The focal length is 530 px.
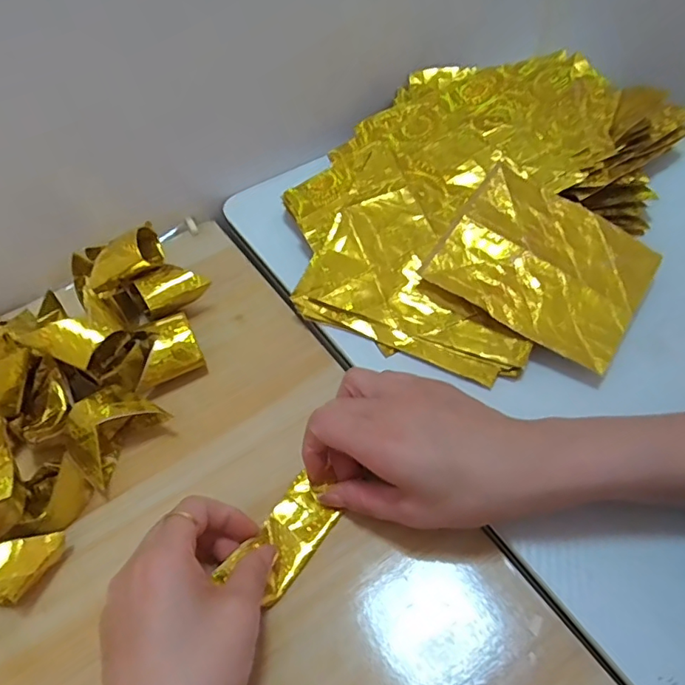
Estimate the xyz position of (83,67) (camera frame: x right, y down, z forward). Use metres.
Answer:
(-0.236, -0.250, 0.500)

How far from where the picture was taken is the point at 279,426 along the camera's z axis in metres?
0.352

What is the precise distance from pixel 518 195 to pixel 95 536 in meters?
0.352

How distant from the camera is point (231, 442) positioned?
349mm

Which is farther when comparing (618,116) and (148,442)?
(618,116)

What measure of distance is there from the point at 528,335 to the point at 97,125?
17.11 inches

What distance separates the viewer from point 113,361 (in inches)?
14.14

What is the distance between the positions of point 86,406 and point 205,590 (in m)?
0.151

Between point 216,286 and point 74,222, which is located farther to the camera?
point 74,222

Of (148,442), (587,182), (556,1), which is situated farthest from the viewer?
(556,1)

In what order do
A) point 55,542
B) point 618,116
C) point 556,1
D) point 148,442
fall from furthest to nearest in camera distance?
1. point 556,1
2. point 618,116
3. point 148,442
4. point 55,542

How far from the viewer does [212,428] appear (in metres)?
0.353

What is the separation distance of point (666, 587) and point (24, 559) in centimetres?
32.5

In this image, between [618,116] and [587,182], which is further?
[618,116]

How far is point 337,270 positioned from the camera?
375mm

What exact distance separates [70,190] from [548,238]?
42.1 cm

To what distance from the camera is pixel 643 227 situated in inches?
15.31

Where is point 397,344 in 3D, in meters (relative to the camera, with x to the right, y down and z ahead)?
(0.036, 0.002, 0.353)

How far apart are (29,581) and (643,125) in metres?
0.530

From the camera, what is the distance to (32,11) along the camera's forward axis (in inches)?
18.92

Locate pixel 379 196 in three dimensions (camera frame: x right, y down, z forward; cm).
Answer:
(2.7, -10.6, 39.2)

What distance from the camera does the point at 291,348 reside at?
384mm

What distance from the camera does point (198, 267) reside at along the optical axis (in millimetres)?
444
